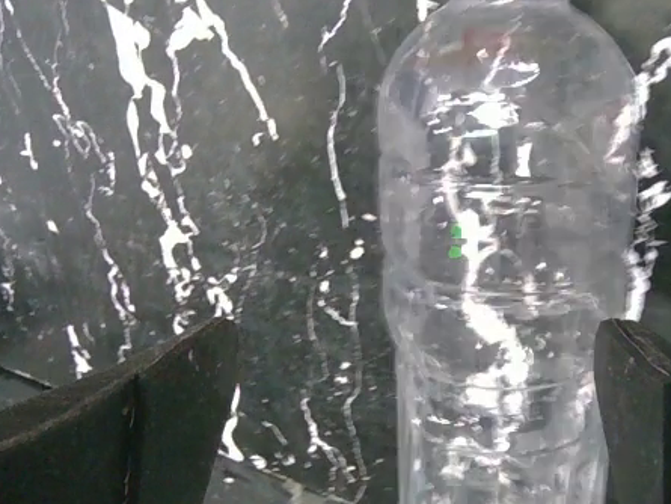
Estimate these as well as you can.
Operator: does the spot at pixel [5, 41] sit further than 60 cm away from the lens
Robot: No
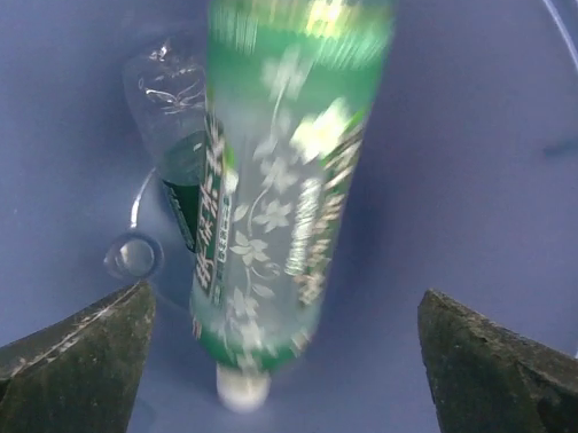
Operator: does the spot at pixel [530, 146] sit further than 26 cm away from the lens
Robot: No
